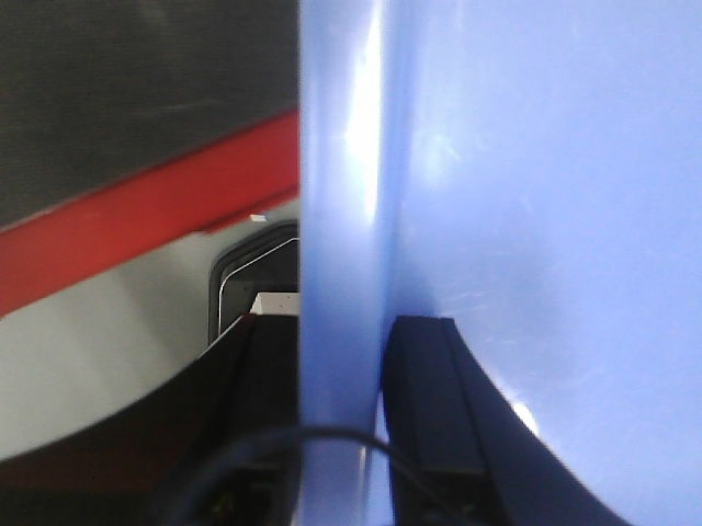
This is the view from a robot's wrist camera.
Question: Who's farther from the camera here, pixel column 640, row 46 or pixel column 463, row 388?
Answer: Pixel column 640, row 46 sits farther back.

Question: For this image, determine the depth of pixel column 505, row 279. Give it in centimetres.
Answer: The depth is 13.0 cm.

Question: I want to know how far pixel column 505, row 279 is from pixel column 511, row 362. Give it in centimetres.
Answer: Straight line: 2.2 cm.

Question: In the actual world, pixel column 625, row 187 is how far from pixel column 640, row 46, in centimetres?
Answer: Straight line: 3.1 cm.

